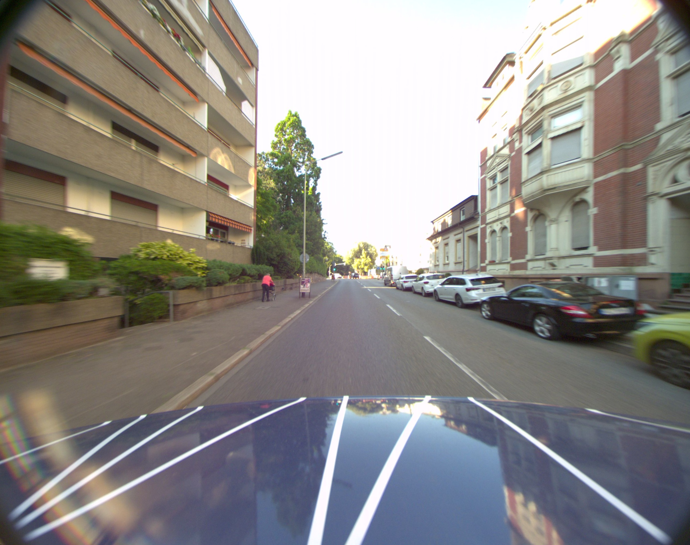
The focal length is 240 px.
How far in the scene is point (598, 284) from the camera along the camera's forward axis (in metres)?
7.88

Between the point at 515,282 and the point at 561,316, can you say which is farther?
the point at 515,282

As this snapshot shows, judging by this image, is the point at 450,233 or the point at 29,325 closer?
the point at 29,325

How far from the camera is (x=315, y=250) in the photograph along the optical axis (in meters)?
34.5

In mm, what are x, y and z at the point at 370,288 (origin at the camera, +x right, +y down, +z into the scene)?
(2528, 1359, 24984)

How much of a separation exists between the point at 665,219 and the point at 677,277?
1923mm

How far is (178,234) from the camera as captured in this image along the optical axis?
1238 centimetres

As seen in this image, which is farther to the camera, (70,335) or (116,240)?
(116,240)

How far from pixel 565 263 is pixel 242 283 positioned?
14755 mm

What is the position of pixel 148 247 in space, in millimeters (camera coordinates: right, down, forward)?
(-7669, -1086, 9388)

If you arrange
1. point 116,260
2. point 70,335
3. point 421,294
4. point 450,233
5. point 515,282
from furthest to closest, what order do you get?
point 450,233, point 421,294, point 515,282, point 116,260, point 70,335

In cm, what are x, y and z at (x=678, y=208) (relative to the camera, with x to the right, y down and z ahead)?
(1074, -215, 785)

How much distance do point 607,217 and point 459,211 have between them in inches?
560

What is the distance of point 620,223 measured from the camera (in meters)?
8.73

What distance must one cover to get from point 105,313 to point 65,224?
4424 mm

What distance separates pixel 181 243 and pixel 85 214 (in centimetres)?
301

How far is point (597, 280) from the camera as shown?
8103 millimetres

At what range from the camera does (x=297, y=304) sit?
12564mm

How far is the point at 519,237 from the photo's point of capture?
14.0 m

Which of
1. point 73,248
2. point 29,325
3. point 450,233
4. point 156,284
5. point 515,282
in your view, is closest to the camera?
point 29,325

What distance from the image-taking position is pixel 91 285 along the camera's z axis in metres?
5.04

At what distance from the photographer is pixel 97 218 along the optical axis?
7805 mm

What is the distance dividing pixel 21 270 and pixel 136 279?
2.94 m
